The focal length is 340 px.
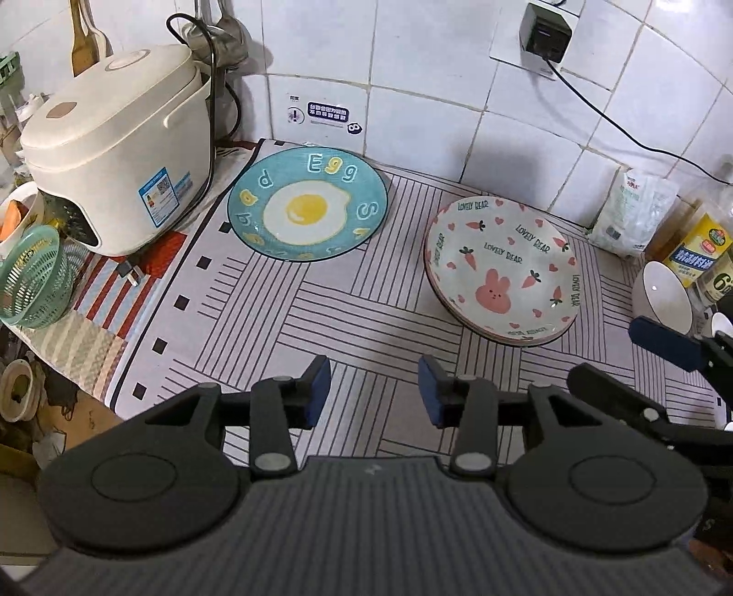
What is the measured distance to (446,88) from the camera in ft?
1.227

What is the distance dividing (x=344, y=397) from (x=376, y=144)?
0.354 meters

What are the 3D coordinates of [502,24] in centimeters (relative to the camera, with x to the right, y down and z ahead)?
(14.3, -28.9, 27.7)

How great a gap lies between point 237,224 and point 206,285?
3.16 inches

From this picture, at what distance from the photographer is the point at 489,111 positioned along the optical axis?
15.12 inches

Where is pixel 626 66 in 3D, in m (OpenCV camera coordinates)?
(0.300, -0.262, 0.257)

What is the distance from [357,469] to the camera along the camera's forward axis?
6.0cm

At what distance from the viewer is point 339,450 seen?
0.292 m

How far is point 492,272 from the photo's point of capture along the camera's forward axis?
1.329 feet

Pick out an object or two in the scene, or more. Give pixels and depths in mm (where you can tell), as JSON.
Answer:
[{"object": "white bowl", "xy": [662, 294], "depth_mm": 383}, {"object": "green basket", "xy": [32, 275]}, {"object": "white bag", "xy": [635, 211], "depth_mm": 378}, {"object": "white rice cooker", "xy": [117, 170], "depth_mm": 268}]

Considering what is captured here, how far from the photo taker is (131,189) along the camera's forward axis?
298mm

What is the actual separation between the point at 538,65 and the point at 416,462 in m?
0.420

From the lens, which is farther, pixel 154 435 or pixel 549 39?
pixel 549 39

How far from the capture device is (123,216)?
0.310 meters

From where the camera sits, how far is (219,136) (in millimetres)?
489

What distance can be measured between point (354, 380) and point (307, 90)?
0.385 m

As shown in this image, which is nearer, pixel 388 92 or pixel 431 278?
pixel 431 278

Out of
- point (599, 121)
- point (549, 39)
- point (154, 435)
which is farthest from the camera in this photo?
point (599, 121)
